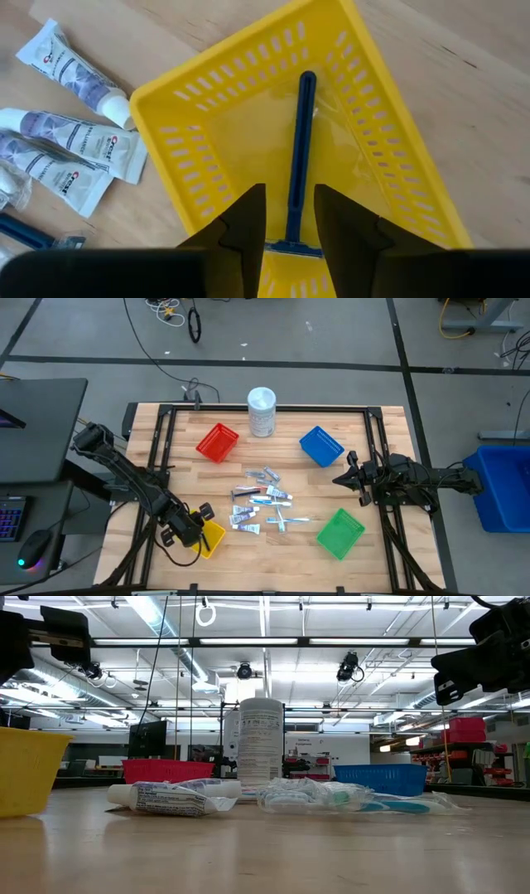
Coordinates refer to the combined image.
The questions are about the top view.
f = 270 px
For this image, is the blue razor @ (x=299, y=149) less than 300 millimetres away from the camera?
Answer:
Yes
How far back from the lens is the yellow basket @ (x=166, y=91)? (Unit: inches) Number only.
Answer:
5.2
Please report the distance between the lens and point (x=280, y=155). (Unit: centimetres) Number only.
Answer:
17.7
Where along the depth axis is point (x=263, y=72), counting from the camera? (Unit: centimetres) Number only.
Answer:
15.5
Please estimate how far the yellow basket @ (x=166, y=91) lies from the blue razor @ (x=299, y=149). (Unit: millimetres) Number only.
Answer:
84
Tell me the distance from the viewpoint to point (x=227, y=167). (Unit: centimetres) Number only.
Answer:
18.1
